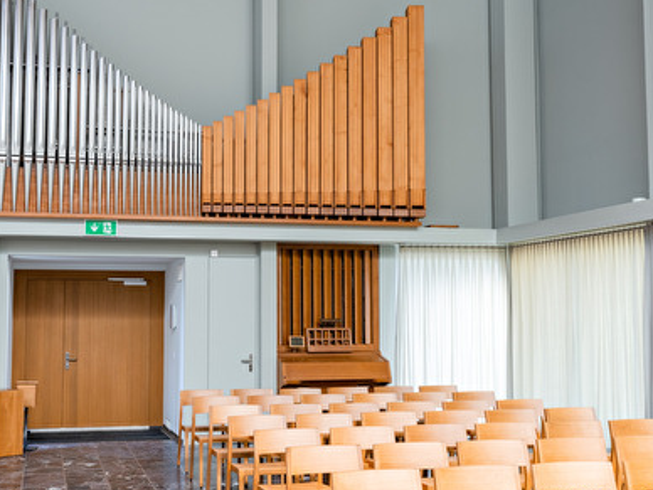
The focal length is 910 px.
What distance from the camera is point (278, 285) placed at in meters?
12.6

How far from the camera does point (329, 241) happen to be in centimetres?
1231

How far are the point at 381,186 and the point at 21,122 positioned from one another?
4.71 meters

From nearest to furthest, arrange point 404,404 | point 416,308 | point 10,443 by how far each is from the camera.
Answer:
point 404,404, point 10,443, point 416,308

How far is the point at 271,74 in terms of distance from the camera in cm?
1275

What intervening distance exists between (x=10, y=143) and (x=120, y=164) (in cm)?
136

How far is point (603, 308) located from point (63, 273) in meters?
7.84

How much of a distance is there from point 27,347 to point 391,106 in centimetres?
655

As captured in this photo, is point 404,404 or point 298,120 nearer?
point 404,404

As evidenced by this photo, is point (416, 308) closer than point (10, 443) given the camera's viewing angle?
No

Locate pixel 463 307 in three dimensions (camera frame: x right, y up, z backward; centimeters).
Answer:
(199, -91, -1331)

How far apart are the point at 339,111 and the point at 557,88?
3.34 metres

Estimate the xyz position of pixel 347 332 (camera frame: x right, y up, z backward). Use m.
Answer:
(0.29, -1.21, -12.56)

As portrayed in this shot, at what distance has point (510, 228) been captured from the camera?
41.9 ft

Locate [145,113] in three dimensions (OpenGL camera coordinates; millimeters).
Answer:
(-2339, 1696, -11671)

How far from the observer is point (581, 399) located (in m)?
11.5

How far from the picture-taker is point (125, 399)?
46.0 ft

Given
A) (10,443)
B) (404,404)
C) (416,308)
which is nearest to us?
(404,404)

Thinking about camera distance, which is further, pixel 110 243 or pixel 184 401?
pixel 110 243

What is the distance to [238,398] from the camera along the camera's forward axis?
9482 mm

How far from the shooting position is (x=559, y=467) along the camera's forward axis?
5.25 meters

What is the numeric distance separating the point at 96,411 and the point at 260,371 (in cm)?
310

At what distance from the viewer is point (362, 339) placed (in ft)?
42.1
